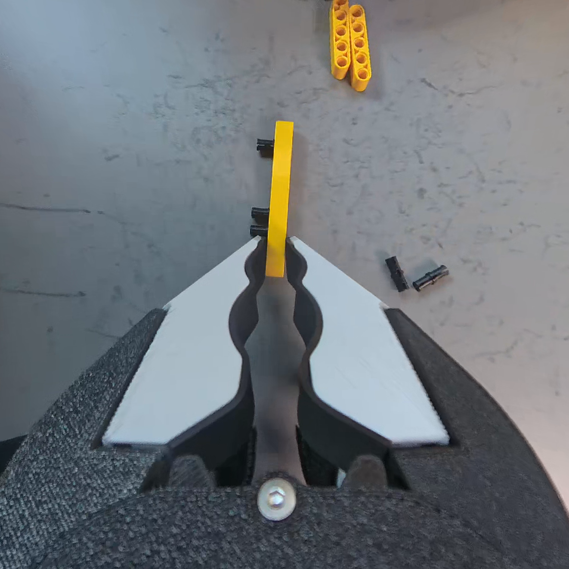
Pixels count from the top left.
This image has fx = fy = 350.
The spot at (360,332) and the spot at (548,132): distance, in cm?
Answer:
Close to 16 cm.
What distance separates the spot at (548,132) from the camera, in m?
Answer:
I'd estimate 0.17 m.
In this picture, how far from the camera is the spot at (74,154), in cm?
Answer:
15 cm or so.
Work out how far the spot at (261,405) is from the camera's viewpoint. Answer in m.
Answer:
The spot at (261,405) sits about 0.15 m away.
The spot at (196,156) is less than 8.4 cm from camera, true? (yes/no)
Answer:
no
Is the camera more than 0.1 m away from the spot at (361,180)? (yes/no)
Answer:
yes
